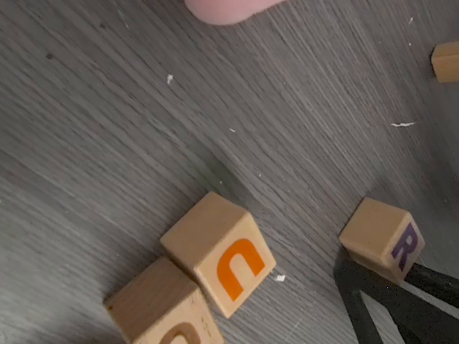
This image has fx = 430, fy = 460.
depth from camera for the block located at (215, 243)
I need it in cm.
The distance from the camera to the block located at (215, 243) is 15.5 cm.

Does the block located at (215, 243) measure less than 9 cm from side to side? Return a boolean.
true

